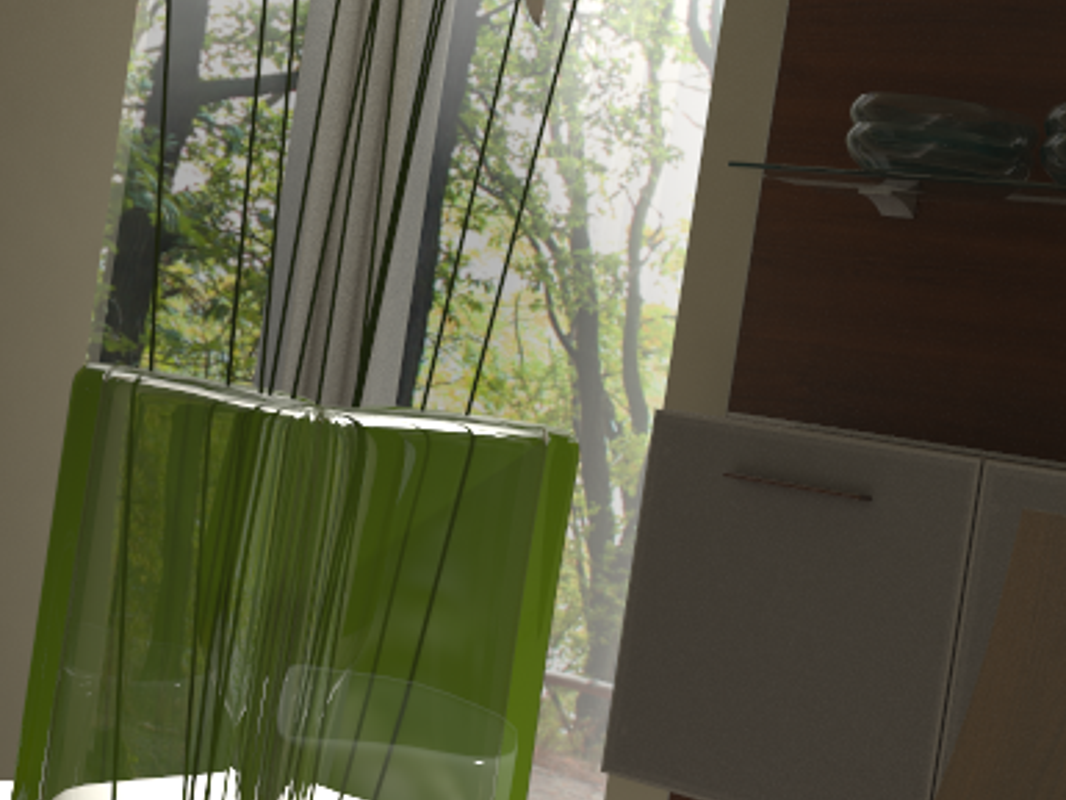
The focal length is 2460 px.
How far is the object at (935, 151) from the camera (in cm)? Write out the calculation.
Edges: (847, 147), (1028, 162)
True span: about 27.3 cm
Apparent span = sqrt((1028 - 847)^2 + (162 - 147)^2) = 182 px
Depth = focal length * true span / apparent span = 2460 * 27.3 / 182 = 369.0 cm
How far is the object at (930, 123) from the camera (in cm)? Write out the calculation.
Edges: (850, 108), (1031, 130)
True span: about 27.4 cm
Apparent span = sqrt((1031 - 850)^2 + (130 - 108)^2) = 182 px
Depth = focal length * true span / apparent span = 2460 * 27.4 / 182 = 370.4 cm
